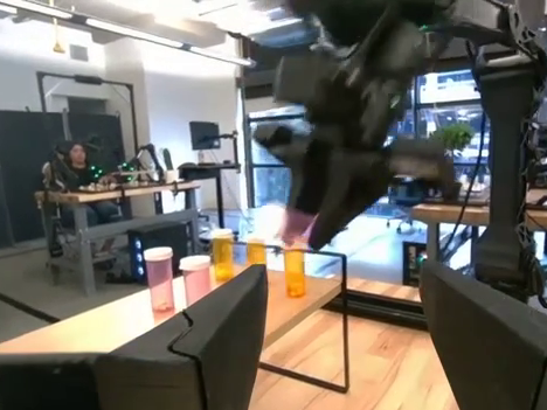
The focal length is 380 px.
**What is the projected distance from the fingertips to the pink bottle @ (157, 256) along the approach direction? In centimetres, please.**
About 23.8 centimetres along the axis.

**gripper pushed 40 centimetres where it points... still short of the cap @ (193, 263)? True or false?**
False

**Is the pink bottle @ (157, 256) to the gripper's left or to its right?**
Left, judging by the image.

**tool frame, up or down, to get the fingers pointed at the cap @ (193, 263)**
The gripper should go down.

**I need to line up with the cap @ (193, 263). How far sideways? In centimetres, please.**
Around 11.3 centimetres left.

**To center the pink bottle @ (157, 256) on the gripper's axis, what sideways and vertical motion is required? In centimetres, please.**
You'd move 15.9 centimetres left and 11.1 centimetres down.

